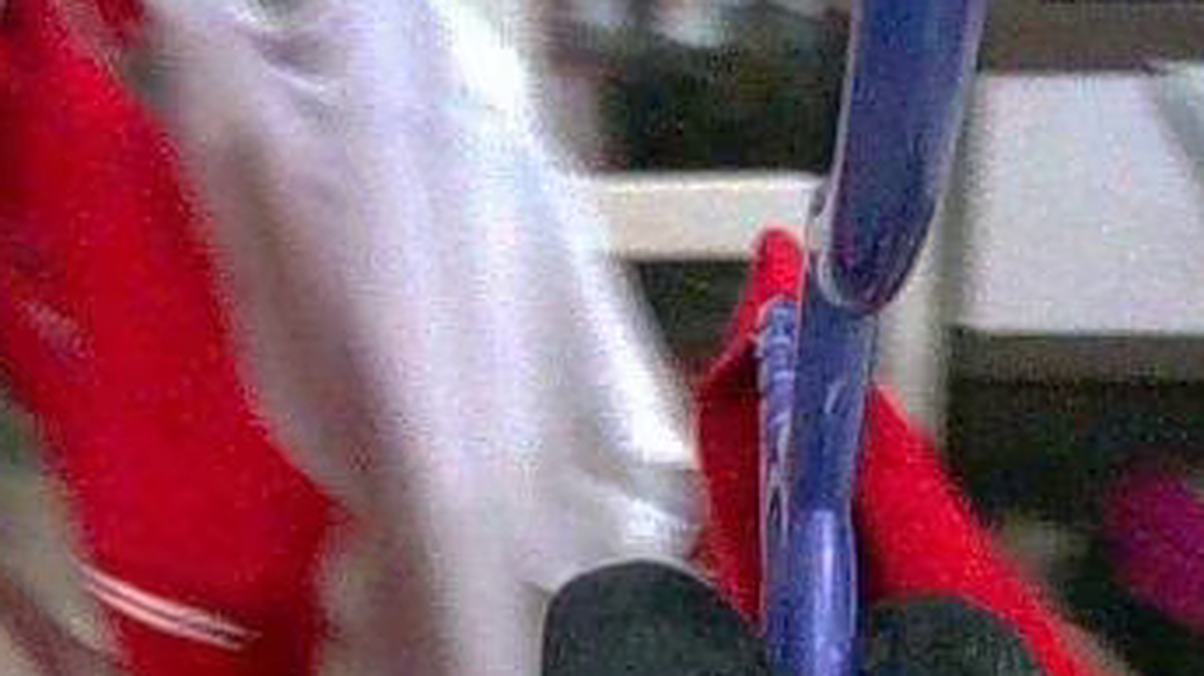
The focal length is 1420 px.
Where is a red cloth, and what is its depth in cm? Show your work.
Location: (204, 534)
Edges: (81, 549), (294, 470)
Apparent size = √((294 − 81)² + (549 − 470)²) = 227 px
Physical size ≈ 8.1 cm
Distance = focal length × physical size / apparent size = 1420 × 8.1 / 227 = 50.7 cm
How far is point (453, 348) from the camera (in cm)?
52.8
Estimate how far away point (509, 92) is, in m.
0.460
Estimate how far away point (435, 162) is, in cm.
48.8
